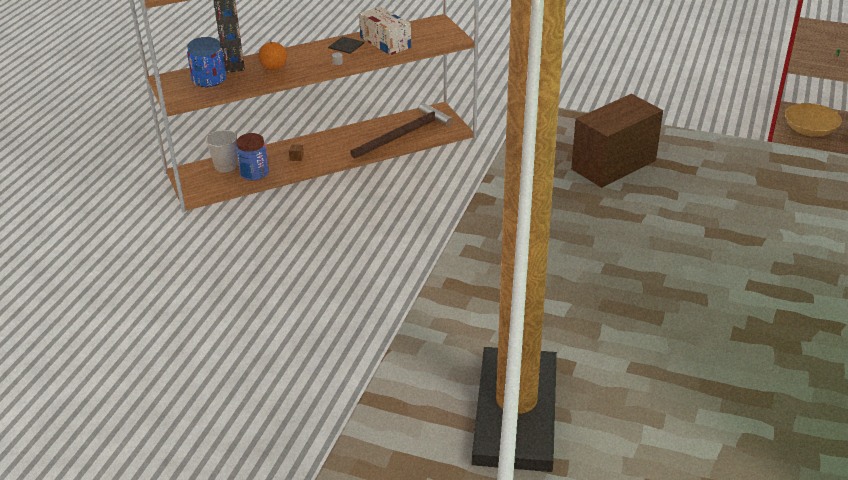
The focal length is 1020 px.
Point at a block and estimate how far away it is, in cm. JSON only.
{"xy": [616, 139], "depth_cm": 91.1}
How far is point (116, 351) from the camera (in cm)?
211.4
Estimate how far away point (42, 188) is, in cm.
259.1
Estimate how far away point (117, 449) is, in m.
1.91
